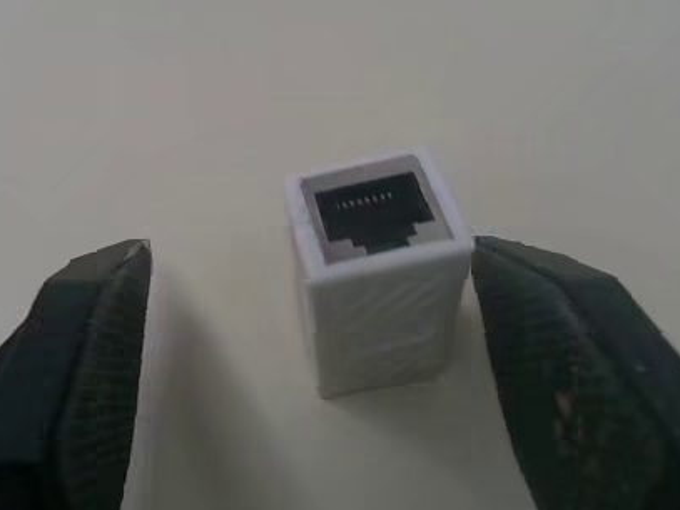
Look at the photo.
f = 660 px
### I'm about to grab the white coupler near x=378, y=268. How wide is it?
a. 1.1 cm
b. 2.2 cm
b

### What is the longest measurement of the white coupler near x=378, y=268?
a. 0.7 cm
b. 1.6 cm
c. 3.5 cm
c

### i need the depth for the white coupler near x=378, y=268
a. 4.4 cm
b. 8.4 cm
b

